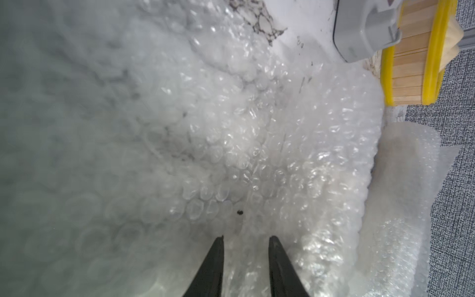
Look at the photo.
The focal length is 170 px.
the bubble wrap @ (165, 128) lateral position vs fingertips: Left by 4 cm
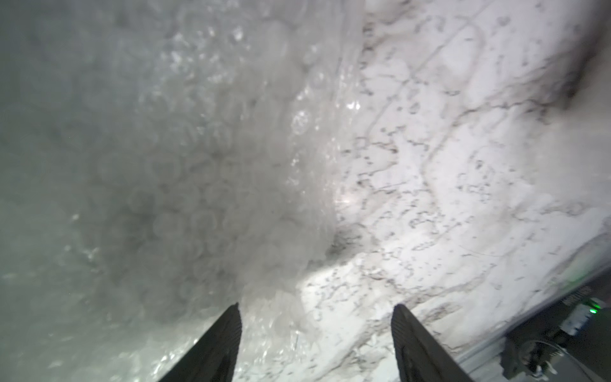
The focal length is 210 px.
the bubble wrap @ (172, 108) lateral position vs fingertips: Left by 4 cm
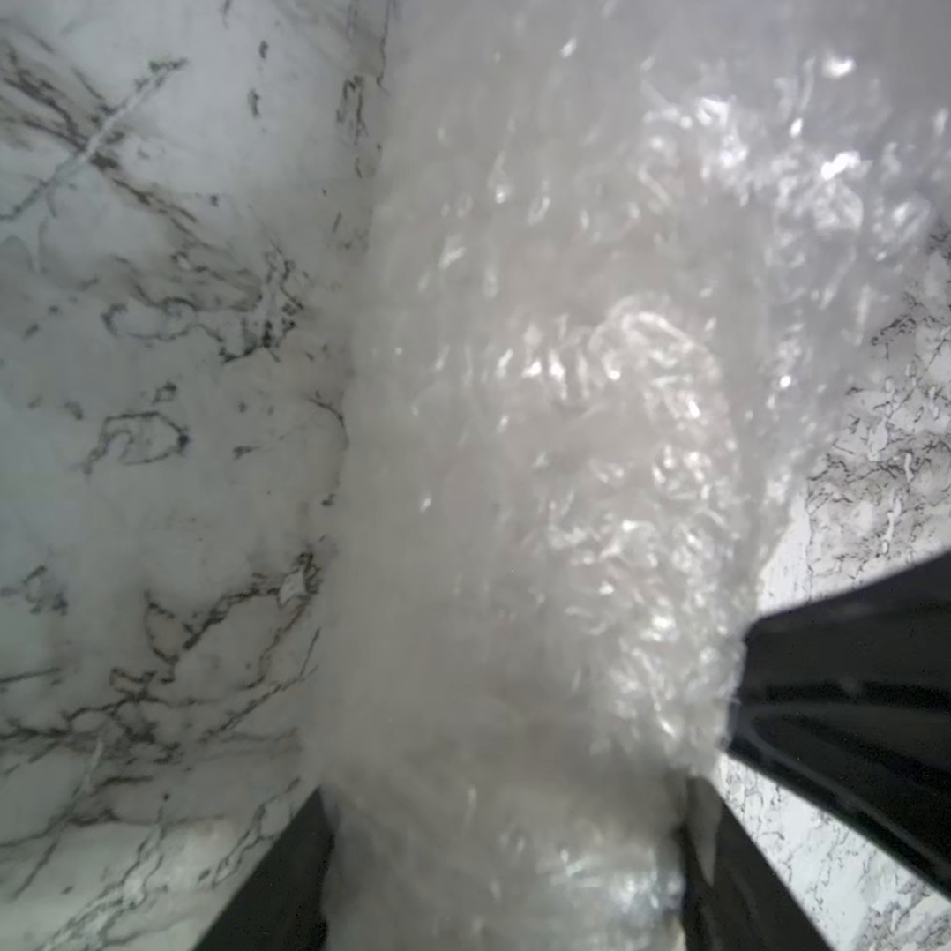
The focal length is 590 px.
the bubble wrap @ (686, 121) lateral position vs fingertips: Right by 2 cm
